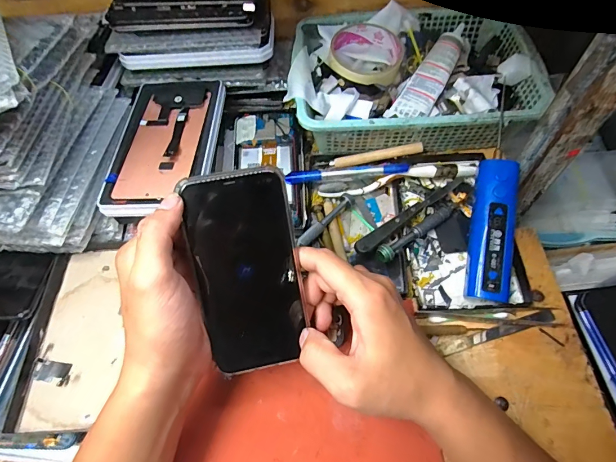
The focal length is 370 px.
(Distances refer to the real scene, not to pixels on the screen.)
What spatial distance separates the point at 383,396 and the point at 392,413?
0.050 ft

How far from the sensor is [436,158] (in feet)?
1.413

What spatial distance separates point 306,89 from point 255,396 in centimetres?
31.7

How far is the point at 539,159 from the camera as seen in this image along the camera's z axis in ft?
1.037

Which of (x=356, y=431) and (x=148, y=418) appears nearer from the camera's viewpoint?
(x=148, y=418)

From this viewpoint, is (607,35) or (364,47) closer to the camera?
(607,35)

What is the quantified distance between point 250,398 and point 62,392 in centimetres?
16.2

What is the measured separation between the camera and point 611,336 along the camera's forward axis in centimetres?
38.1

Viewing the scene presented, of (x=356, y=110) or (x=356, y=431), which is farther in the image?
(x=356, y=110)

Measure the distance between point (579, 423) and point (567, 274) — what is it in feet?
0.697

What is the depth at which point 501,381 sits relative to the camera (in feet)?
1.039

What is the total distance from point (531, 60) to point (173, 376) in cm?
46.0

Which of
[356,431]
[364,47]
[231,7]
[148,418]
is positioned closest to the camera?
[148,418]

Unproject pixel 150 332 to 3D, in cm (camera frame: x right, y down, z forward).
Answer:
(-9.5, 6.1, 22.0)

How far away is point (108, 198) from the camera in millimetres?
347

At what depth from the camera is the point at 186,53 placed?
41.0cm

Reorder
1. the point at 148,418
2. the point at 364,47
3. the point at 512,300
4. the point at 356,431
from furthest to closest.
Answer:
the point at 364,47, the point at 512,300, the point at 356,431, the point at 148,418

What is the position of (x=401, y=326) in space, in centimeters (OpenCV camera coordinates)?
(6.2, 6.4, 24.5)

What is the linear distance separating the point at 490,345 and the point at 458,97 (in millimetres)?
263

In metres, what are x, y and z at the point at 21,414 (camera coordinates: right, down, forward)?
(-0.239, 0.153, 0.304)

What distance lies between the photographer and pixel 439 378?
0.794ft

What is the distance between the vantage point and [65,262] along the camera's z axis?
0.373m

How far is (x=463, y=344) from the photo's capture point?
33.1 cm
